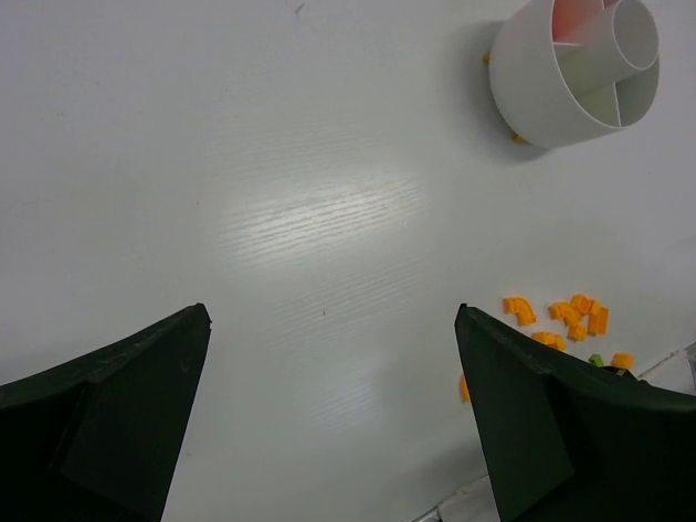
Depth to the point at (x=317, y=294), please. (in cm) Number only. 35.9
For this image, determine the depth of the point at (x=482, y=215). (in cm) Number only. 43.4
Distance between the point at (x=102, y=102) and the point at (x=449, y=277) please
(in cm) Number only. 31.8
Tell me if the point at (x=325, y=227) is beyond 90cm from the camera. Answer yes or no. no
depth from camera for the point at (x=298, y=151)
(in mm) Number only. 359
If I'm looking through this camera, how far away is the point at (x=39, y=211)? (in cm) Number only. 28.4
